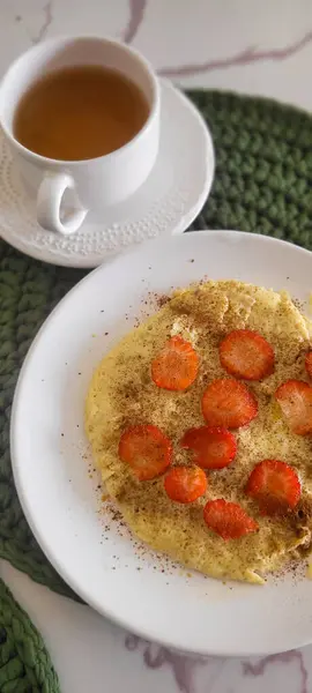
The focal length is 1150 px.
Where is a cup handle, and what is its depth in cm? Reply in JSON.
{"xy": [54, 205], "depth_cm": 60.1}
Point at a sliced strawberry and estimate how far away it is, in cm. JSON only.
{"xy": [146, 451], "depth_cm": 59.7}
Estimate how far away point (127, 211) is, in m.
0.646
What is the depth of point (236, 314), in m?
0.629
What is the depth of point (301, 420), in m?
0.607
